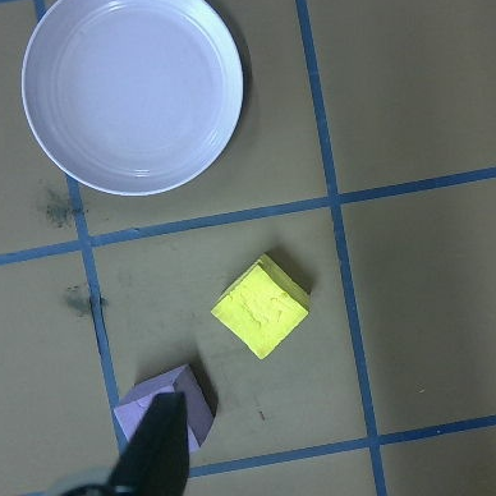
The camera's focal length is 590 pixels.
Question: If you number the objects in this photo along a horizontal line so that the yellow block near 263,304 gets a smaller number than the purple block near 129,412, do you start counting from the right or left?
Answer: Right.

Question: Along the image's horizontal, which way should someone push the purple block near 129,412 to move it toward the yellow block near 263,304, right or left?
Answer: Right.

